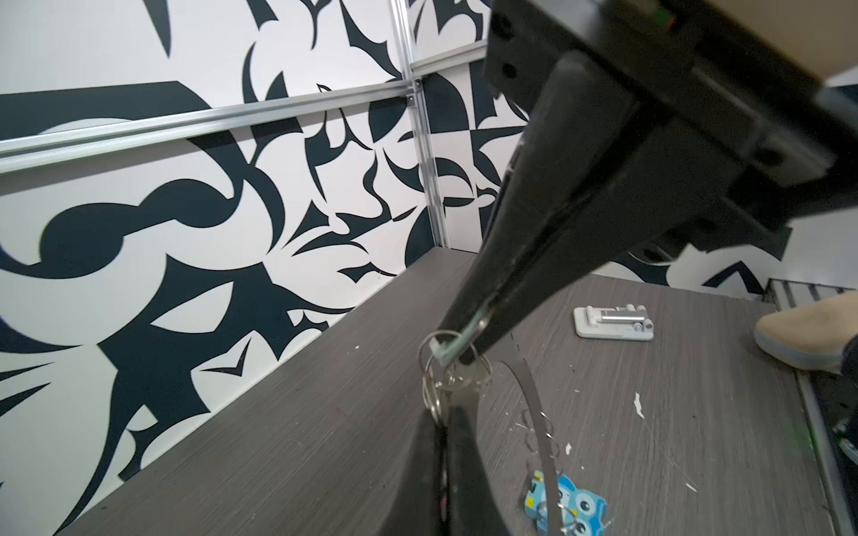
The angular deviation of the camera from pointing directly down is 62°.
